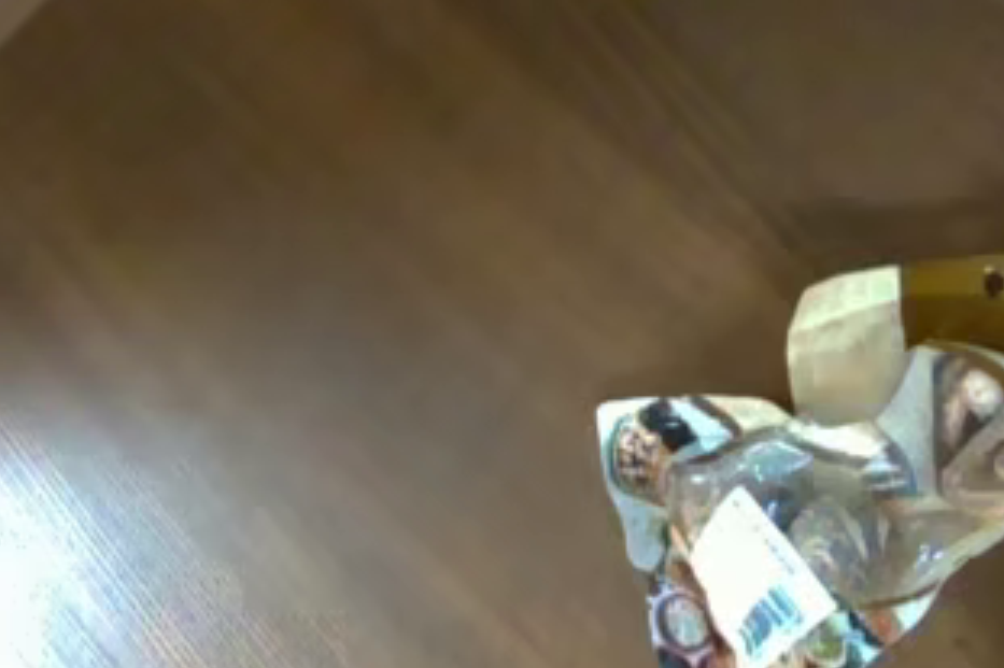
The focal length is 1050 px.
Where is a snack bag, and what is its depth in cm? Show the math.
Pixel: (995, 366)
Edge pixels: (831, 282), (980, 549)
Size in the image = sqrt((980 - 831)^2 + (549 - 282)^2) = 306 px
Physical size ≈ 10.5 cm
Distance = focal length * physical size / size in the image = 1050 * 10.5 / 306 = 36.0 cm
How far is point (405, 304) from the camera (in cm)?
43.4
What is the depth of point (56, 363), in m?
0.454
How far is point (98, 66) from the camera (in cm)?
47.9
